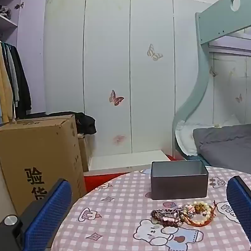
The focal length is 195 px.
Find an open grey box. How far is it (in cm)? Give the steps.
Location: (179, 183)
Opposite edges: (150, 181), (208, 179)
Size in pixels = √((208 − 150)² + (181 − 179)²) = 58 px
Actual size ≈ 14.0 cm
Distance = focal length × actual size / size in pixels = 195 × 14.0 / 58 = 47.1 cm
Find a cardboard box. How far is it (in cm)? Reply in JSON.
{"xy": [41, 157], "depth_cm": 88.3}
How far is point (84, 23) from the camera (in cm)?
144.2
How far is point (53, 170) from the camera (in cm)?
91.1
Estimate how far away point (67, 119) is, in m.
1.008
